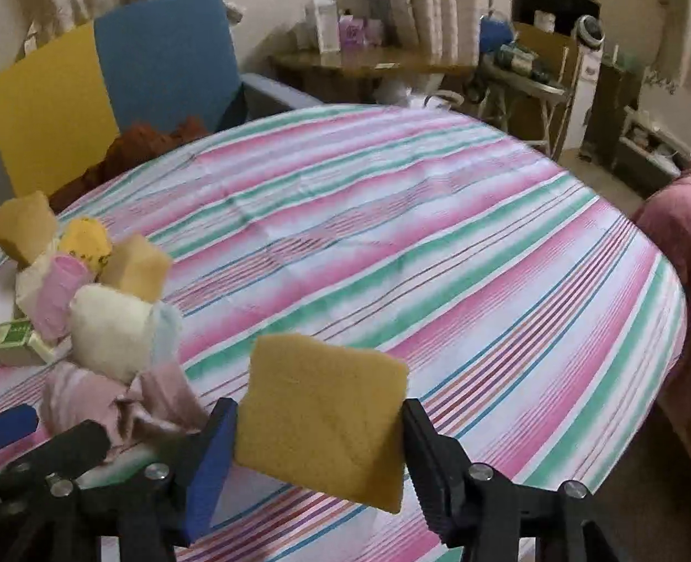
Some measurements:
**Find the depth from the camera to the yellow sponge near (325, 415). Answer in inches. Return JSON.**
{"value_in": 4.4}

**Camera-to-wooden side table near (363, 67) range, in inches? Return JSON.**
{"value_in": 30.7}

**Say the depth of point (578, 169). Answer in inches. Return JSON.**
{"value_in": 67.8}

